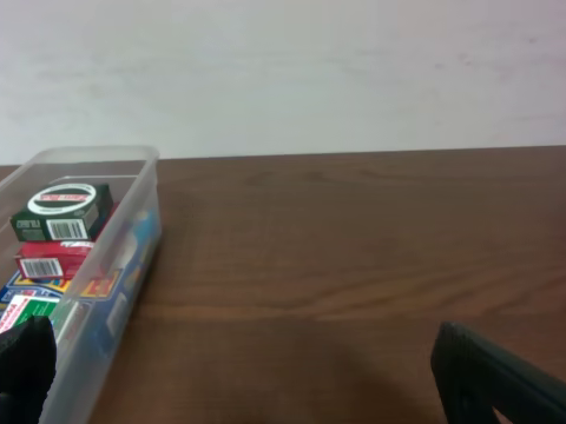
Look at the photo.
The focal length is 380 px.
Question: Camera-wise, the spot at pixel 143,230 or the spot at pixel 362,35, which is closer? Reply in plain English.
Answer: I'd say the spot at pixel 143,230.

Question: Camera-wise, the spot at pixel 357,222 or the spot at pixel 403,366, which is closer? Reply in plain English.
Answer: I'd say the spot at pixel 403,366.

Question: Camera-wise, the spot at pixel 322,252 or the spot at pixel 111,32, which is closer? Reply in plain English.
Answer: I'd say the spot at pixel 322,252.

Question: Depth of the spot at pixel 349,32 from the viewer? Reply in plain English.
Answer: About 0.530 metres.

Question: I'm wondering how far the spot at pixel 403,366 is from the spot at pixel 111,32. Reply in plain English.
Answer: Around 0.527 metres, point to point.

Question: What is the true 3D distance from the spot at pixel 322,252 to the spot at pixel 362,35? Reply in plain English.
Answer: ~0.317 metres

